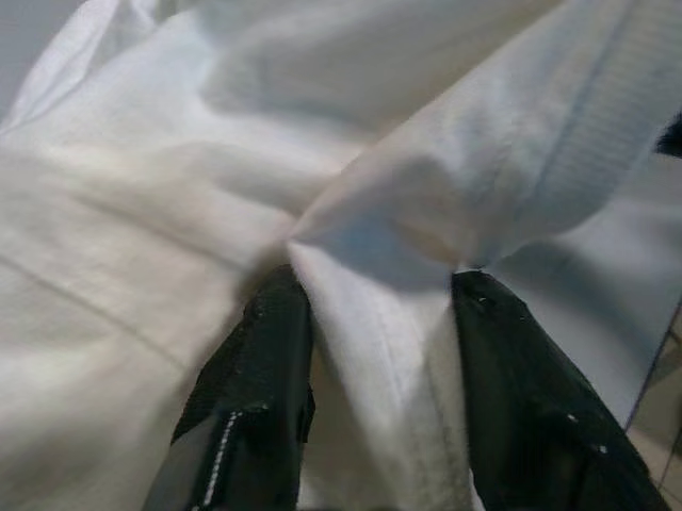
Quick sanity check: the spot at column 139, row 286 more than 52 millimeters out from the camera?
yes
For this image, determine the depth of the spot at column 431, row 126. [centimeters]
approx. 6.8 centimeters
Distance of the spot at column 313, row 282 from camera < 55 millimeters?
no
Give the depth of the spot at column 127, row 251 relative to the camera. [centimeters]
approx. 9.2 centimeters
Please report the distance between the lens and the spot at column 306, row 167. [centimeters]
approx. 10.0 centimeters
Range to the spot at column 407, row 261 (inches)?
approx. 3.4 inches
